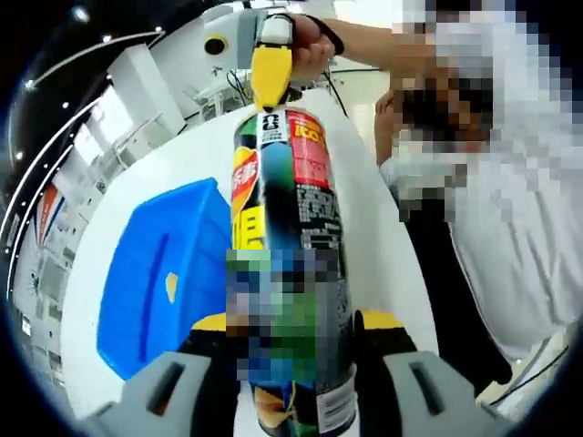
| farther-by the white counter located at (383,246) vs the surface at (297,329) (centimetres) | 10.8 |
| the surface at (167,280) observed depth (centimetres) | 20.4 |
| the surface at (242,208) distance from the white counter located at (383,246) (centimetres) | 14.7 |
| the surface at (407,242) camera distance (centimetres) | 17.5 |
